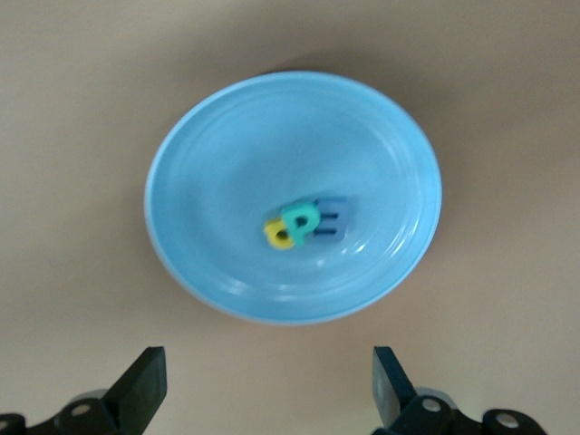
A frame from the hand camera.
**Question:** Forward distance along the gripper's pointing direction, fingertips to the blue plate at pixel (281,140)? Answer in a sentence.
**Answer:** In the gripper's forward direction, the gap from the tips to the blue plate at pixel (281,140) measures 7.3 cm.

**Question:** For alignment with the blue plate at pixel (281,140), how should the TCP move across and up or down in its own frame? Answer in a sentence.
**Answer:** In the gripper's own frame, pointing the fingers straight at the blue plate at pixel (281,140) calls for a shift of 0.3 cm to the right and 10.9 cm up.

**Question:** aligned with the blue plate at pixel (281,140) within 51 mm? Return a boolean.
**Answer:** False

